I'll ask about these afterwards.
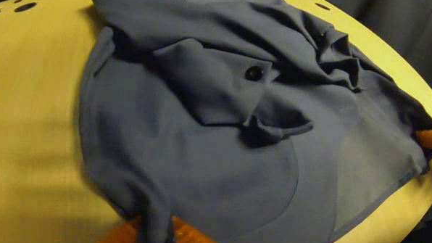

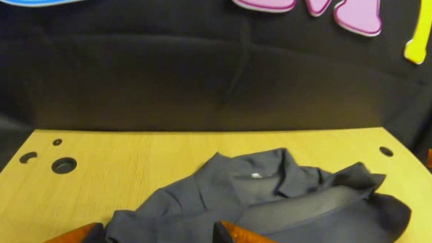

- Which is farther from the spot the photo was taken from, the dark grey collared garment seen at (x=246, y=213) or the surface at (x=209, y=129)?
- the surface at (x=209, y=129)
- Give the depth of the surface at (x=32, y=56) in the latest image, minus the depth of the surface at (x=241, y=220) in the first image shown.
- 13.2 cm
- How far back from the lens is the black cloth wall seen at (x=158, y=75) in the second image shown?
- roughly 37.4 cm
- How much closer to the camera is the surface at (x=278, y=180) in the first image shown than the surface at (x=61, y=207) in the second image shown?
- 12.5 cm
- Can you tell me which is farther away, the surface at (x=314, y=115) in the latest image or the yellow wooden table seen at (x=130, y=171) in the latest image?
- the surface at (x=314, y=115) in the latest image
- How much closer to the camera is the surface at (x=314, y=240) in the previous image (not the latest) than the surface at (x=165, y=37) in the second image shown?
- 17.8 cm
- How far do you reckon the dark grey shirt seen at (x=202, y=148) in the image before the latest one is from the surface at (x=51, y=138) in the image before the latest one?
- roughly 12.4 cm
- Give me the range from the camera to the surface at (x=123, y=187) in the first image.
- roughly 13.5 cm
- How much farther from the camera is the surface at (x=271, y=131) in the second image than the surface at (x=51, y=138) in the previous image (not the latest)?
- 42.7 cm
